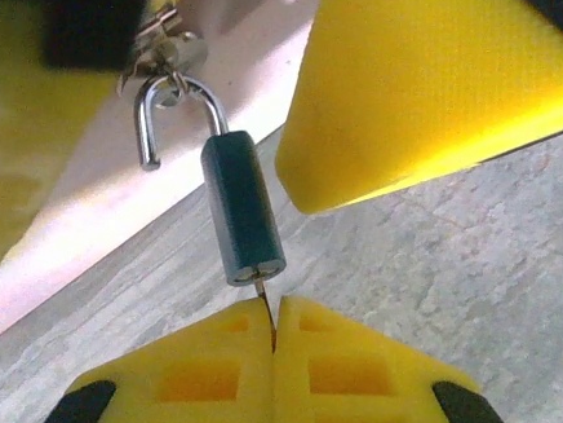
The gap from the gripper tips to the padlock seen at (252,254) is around 0.014 m.
